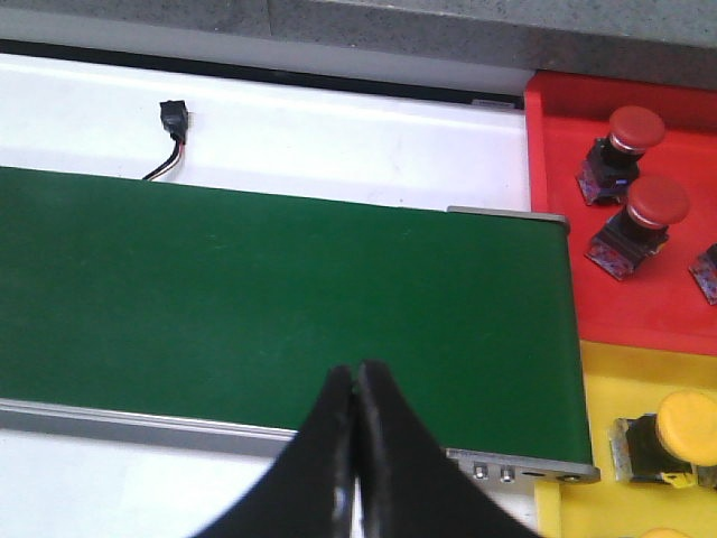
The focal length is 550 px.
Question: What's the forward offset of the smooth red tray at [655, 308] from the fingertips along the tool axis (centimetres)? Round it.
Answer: Still 26 cm.

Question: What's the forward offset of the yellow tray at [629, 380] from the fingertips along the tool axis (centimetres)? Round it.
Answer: Still 22 cm.

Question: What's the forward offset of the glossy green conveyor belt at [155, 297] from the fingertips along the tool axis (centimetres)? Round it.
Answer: Still 19 cm.

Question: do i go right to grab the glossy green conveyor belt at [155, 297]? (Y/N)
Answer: N.

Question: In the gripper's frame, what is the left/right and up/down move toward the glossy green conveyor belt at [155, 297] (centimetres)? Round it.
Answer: Shift 12 cm left and 6 cm down.

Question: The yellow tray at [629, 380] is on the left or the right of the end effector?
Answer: The answer is right.

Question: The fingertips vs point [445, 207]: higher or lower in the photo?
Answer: In the photo, the fingertips appear lower than point [445, 207].

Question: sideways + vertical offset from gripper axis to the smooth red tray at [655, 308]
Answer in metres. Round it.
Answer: It's 0.21 m right and 0.10 m down.

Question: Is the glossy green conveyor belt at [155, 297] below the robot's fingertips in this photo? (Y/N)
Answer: N.

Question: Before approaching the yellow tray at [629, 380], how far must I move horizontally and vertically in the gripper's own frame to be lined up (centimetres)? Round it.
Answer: It's 18 cm right and 14 cm down in the gripper's frame.

